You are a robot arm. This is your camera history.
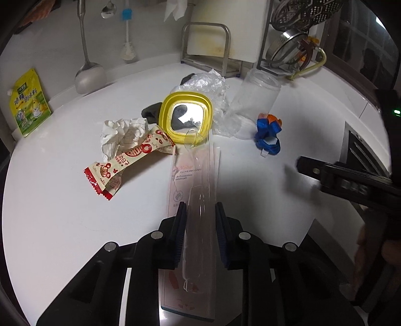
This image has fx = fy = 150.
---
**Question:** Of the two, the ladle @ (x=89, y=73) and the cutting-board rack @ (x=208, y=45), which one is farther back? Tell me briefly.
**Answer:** Probably the cutting-board rack.

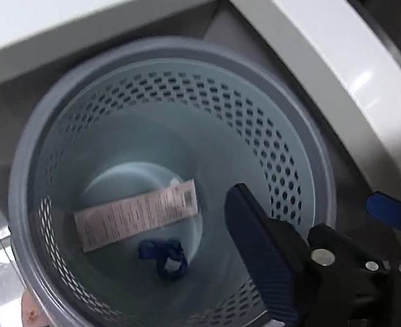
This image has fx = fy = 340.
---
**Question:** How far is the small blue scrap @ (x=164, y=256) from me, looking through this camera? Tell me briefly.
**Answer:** Somewhere near 0.466 m.

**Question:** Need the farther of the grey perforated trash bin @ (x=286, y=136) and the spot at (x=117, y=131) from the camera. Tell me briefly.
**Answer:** The spot at (x=117, y=131), by depth.

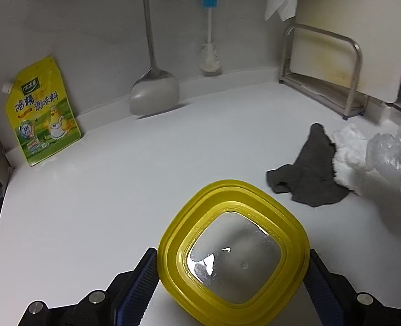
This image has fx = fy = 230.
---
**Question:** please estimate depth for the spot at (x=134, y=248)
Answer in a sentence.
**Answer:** The camera is 0.220 m from the spot at (x=134, y=248).

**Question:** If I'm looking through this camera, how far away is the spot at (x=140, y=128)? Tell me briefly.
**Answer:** 0.406 m or so.

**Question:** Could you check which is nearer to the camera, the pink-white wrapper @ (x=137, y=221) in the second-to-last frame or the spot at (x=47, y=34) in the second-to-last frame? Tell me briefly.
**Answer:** Closer: the spot at (x=47, y=34) in the second-to-last frame

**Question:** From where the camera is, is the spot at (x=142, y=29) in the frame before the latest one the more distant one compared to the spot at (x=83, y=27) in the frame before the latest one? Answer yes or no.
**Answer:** Yes.

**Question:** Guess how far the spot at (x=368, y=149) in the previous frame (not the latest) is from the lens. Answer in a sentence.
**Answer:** I'd say 0.249 m.

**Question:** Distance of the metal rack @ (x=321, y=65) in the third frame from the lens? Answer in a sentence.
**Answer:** I'd estimate 0.416 m.

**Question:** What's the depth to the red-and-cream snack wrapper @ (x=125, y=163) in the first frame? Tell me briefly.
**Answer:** About 0.151 m.

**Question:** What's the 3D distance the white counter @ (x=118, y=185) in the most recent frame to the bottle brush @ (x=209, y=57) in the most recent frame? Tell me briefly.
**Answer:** Approximately 0.316 m.

